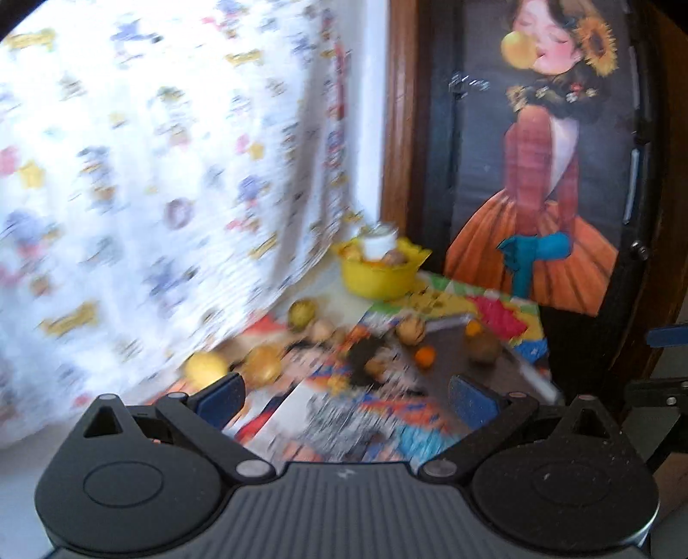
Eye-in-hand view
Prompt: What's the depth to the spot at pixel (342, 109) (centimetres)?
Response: It's roughly 62.8 centimetres from the lens.

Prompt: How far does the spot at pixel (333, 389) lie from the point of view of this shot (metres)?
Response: Roughly 0.439 metres.

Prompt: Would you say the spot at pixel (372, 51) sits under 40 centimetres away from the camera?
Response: nope

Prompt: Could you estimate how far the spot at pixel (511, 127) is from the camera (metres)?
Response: Looks like 0.762 metres.

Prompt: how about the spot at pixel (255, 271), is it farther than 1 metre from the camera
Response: nope

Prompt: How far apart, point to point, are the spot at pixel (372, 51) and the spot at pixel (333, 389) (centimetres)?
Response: approx 80.3 centimetres

